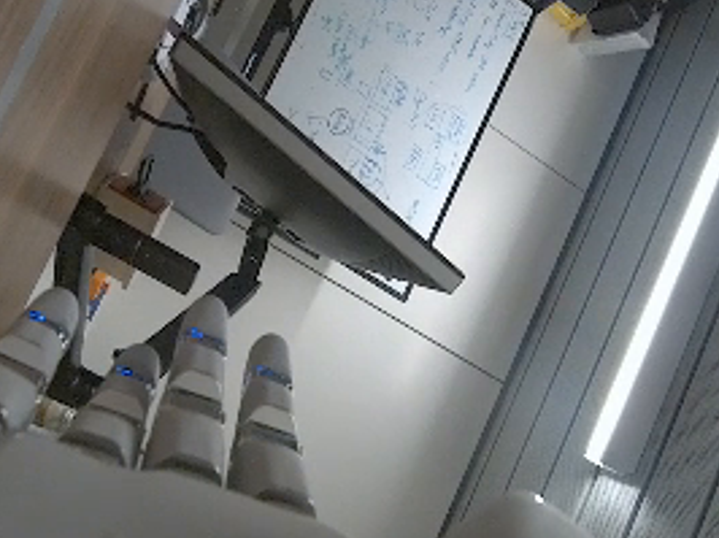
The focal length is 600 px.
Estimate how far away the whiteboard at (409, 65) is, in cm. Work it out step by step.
Actual span ≈ 76.6 cm
Edges: (304, 14), (491, 105)
Apparent span = √((491 − 304)² + (105 − 14)²) = 208 px
Depth = focal length × actual span / apparent span = 600 × 76.6 / 208 = 221.0 cm
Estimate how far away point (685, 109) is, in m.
2.323
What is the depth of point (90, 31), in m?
0.360
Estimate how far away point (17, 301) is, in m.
0.487
